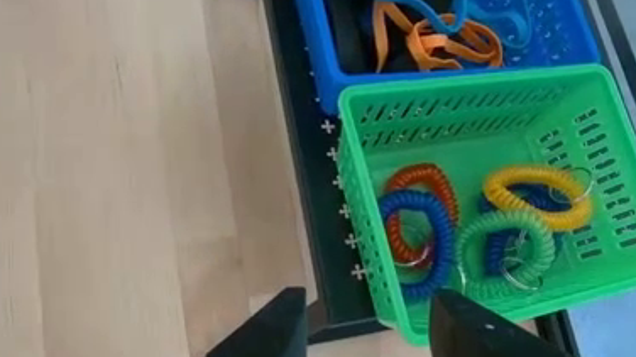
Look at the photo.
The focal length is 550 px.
How would the gripper need to translate, in its own coordinates, for its tips to touch the blue basket near (560, 43)?
(1) left 119 millimetres, down 40 millimetres and forward 220 millimetres
(2) left 119 millimetres, up 40 millimetres and forward 220 millimetres
(3) right 119 millimetres, up 40 millimetres and forward 220 millimetres
(4) right 119 millimetres, down 40 millimetres and forward 220 millimetres
(3) right 119 millimetres, up 40 millimetres and forward 220 millimetres
How far the fingers are from the green basket near (479, 122)?
(1) 53 millimetres
(2) 216 millimetres
(3) 436 millimetres
(4) 107 millimetres
(2) 216 millimetres
